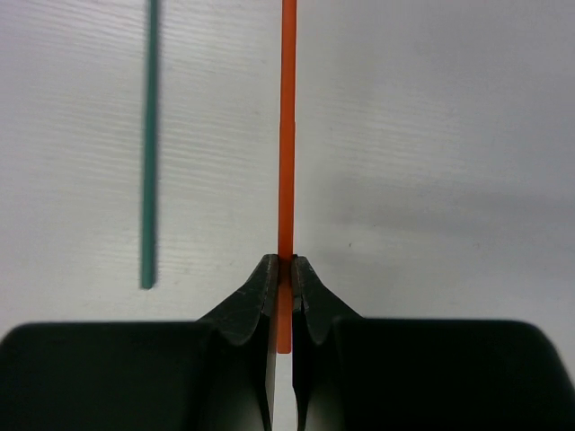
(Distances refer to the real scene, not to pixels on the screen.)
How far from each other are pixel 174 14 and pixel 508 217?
22.6 cm

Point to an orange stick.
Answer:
(286, 135)

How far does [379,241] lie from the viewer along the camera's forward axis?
217 mm

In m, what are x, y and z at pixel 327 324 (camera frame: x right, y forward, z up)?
(0.009, 0.076, -0.024)

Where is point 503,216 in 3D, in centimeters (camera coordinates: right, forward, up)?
(13.4, 21.4, -0.2)

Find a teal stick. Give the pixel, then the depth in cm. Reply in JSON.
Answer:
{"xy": [150, 153], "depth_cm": 20.6}

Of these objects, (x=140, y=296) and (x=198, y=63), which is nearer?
(x=198, y=63)

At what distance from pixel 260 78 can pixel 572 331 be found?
257mm

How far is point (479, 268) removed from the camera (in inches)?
8.71

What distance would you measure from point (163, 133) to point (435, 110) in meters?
0.156

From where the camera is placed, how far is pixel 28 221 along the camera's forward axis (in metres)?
0.215

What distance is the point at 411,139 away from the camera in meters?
0.204

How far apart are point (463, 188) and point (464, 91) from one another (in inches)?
2.18

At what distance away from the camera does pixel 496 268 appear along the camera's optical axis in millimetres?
221

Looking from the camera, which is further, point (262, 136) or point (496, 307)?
point (496, 307)

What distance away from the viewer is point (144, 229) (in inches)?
8.51

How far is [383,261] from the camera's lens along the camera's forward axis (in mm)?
220

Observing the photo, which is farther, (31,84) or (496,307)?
(496,307)

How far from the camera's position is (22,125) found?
7.98 inches
